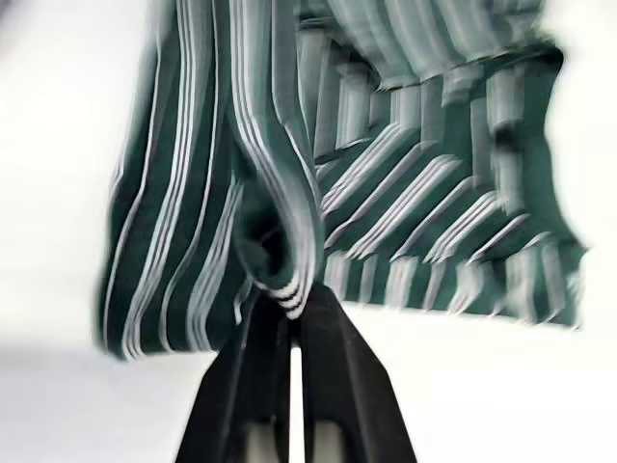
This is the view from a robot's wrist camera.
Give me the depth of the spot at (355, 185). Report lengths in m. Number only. 0.180
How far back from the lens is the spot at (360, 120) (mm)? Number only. 186
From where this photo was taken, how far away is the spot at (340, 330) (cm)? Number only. 6.6
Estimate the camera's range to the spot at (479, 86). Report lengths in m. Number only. 0.206
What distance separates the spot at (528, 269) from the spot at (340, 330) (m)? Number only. 0.196
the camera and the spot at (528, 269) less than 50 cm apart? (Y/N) Y
